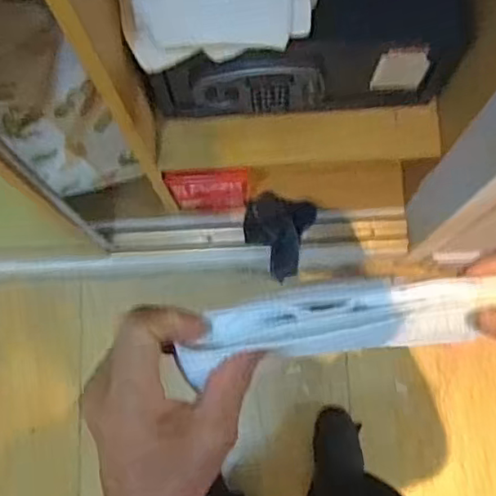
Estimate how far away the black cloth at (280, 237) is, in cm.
120.1
